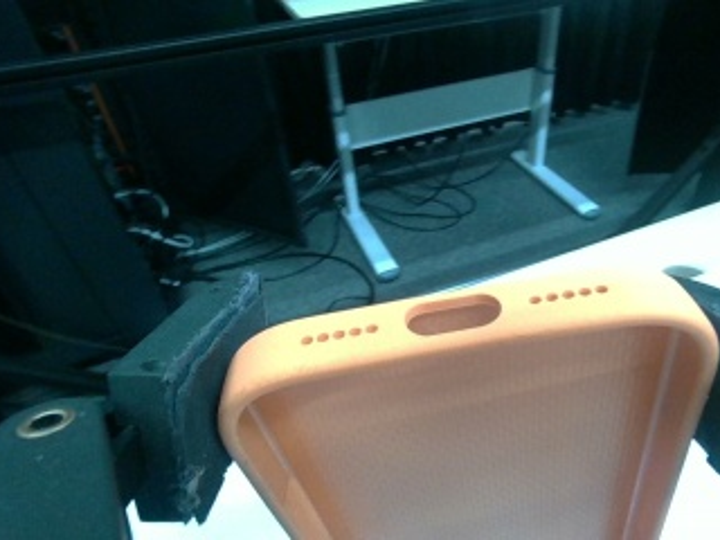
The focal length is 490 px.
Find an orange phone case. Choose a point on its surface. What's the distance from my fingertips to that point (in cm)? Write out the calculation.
Where the fingertips would meet: pixel (455, 302), depth ~ 11.4 cm
Orange phone case: pixel (471, 412), depth ~ 7.5 cm
Ahead = object depth - fingertip depth = 7.5 - 11.4 = -3.9 cm
Right of the fingertips ~ -0.1 cm
Down from the fingertips ~ 1.4 cm
Distance = sqrt(ahead**2 + right**2 + down**2) = sqrt((-3.9)**2 + (-0.1)**2 + 1.4**2) = 4.1 cm
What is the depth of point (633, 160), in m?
1.547
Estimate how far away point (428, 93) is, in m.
1.601
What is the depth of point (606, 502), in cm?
9.3
